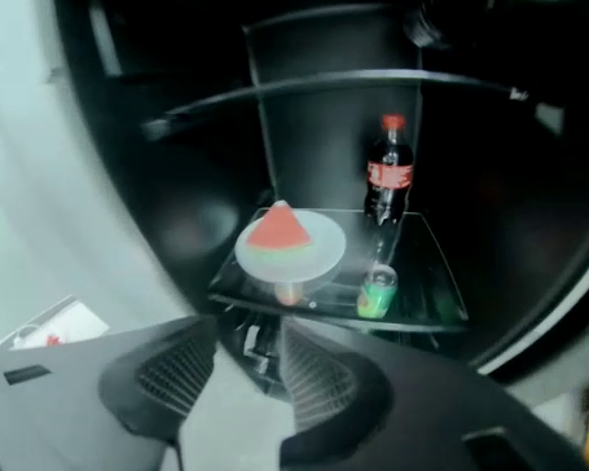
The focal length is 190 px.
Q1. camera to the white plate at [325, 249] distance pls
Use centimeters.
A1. 26.6 centimeters

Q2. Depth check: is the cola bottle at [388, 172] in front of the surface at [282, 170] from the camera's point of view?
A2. yes

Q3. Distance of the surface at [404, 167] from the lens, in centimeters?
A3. 25.2 centimeters

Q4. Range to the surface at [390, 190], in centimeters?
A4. 27.6 centimeters

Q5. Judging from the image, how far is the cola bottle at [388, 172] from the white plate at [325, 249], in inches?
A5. 5.4 inches

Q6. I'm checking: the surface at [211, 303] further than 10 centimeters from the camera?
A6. yes

